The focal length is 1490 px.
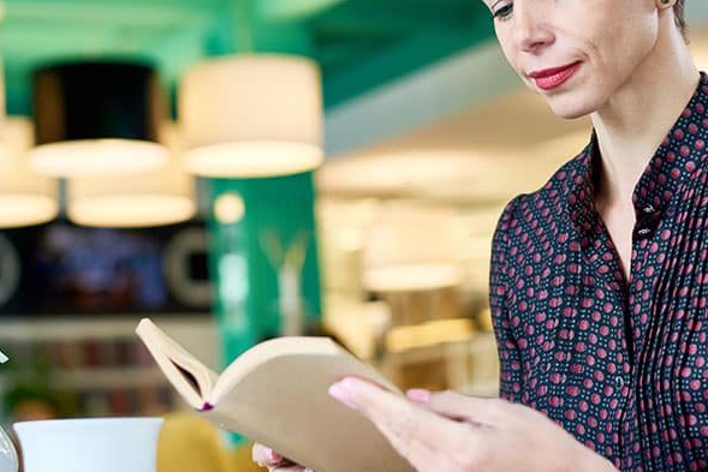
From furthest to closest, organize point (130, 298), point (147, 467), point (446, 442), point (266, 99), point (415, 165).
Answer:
point (130, 298) > point (415, 165) > point (266, 99) > point (147, 467) > point (446, 442)

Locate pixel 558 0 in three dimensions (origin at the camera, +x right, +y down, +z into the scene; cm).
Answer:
(19, -22, 135)

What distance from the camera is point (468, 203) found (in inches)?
526

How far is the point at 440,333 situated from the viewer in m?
15.1

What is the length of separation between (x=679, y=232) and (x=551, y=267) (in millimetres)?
199

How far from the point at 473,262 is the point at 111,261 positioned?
11.5 feet

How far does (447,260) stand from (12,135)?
4.12m

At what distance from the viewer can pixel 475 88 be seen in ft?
27.9

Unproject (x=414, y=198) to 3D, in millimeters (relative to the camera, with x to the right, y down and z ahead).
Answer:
(509, -315, 12612)

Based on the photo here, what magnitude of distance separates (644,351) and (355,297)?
13.8m

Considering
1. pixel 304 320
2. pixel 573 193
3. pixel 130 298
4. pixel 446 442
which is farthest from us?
pixel 130 298

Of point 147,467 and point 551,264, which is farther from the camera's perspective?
point 551,264

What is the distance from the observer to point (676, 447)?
4.49 ft

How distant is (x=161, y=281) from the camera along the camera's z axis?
43.5 ft

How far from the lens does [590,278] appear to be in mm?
1498

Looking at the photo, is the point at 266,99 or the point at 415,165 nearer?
the point at 266,99

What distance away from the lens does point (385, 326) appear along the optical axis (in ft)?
50.6

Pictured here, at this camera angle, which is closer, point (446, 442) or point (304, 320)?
point (446, 442)

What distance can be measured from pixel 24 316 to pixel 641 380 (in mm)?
11579

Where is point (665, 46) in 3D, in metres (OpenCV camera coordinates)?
(0.31, -0.19, 1.47)

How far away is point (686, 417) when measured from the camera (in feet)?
4.46

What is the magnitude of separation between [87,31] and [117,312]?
4136mm

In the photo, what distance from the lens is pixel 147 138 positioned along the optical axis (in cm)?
677
